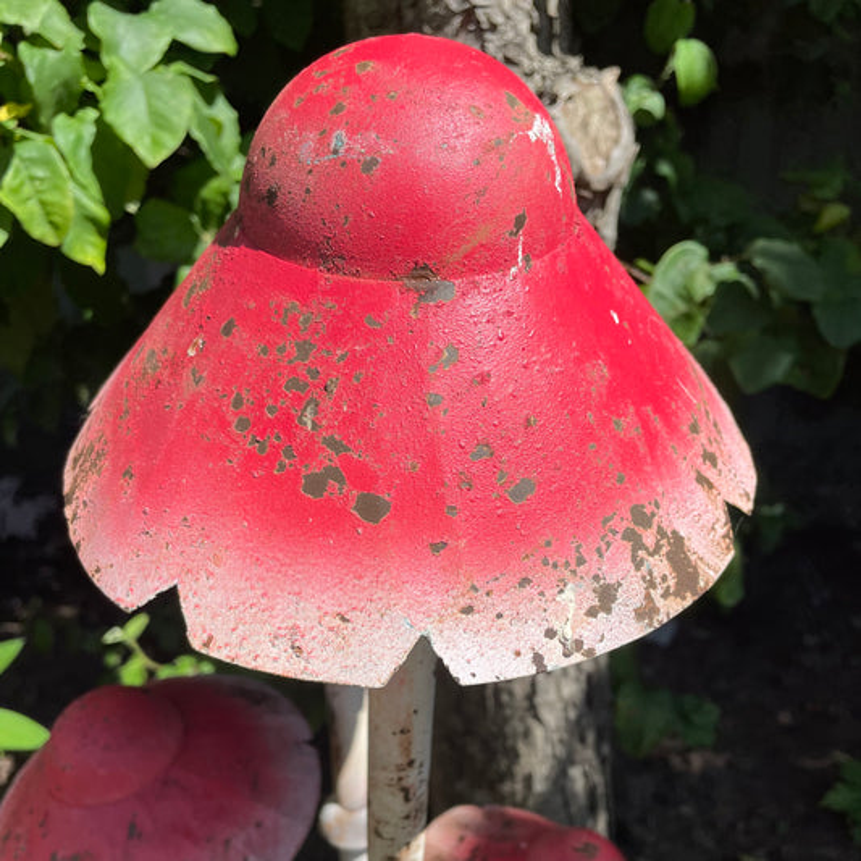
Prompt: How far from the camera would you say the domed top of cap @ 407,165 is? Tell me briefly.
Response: The depth is 455 mm.

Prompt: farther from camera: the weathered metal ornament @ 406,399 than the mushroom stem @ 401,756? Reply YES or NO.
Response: NO

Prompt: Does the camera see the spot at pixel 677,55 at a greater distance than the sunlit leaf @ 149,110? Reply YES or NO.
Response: YES

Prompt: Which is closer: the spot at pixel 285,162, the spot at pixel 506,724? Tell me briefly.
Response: Closer: the spot at pixel 285,162

